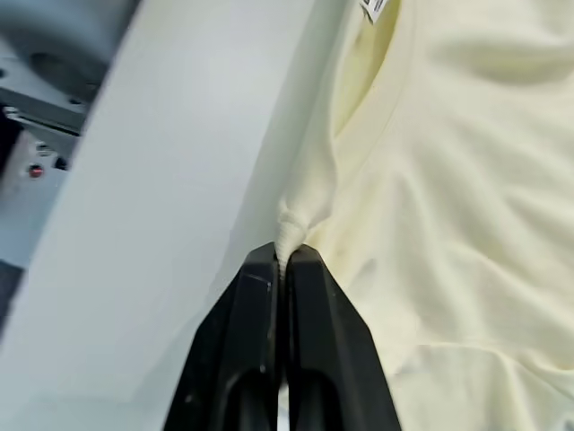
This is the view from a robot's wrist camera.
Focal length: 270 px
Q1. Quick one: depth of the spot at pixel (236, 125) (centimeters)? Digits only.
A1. 13.2

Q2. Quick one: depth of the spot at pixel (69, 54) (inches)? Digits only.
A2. 6.1

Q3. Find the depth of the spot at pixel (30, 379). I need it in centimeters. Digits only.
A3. 10.1

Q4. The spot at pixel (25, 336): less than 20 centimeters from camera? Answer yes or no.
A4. Yes.

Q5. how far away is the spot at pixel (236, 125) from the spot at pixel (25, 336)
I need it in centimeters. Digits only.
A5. 12.2

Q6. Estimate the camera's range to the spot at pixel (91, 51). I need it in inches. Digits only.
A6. 5.9

